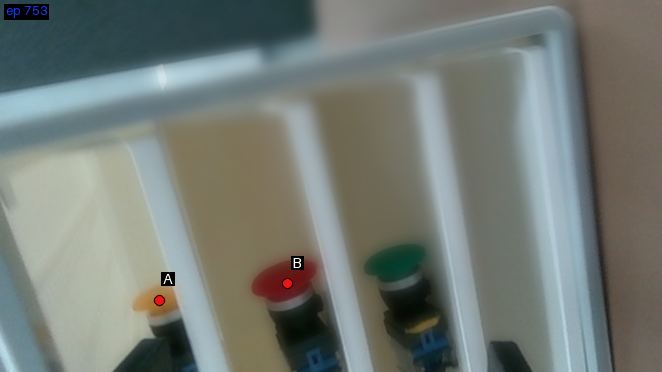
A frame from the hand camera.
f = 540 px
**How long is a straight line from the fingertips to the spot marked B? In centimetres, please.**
About 14.5 cm

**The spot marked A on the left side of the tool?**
Yes

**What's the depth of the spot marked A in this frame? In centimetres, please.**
About 30.3 cm

